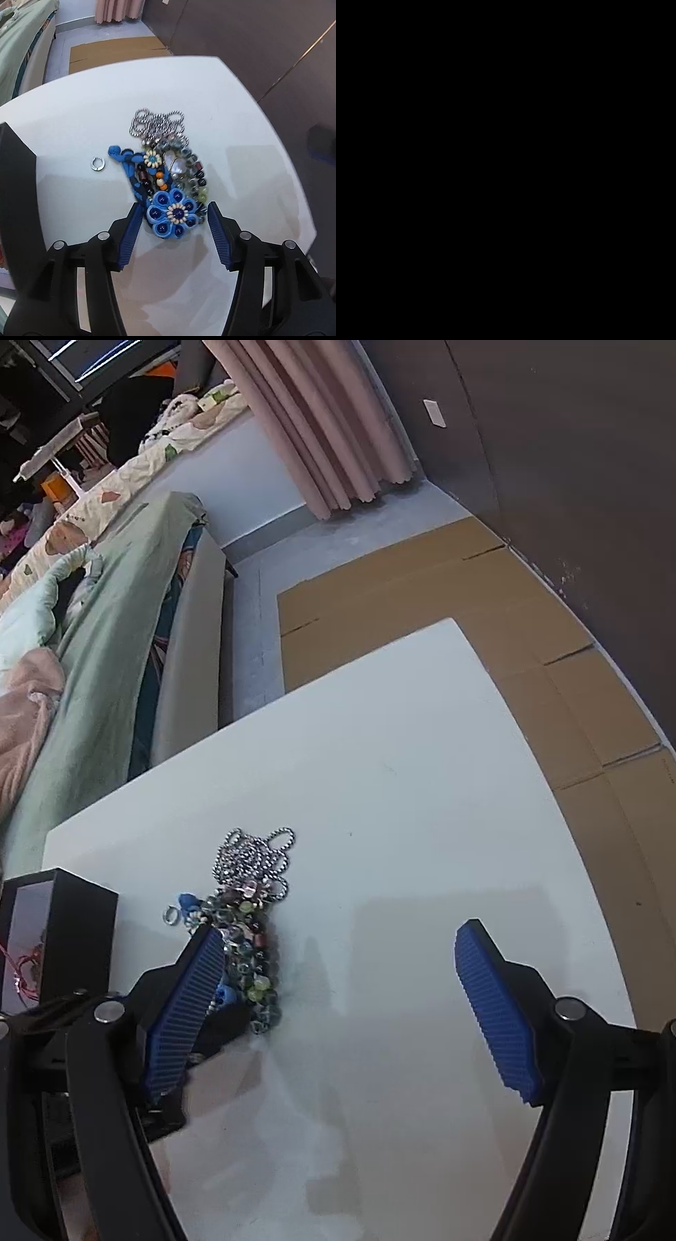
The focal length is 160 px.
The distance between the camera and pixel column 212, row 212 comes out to 105 millimeters.
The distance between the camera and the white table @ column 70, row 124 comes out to 136 millimeters.
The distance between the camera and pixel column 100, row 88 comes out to 158 millimeters.
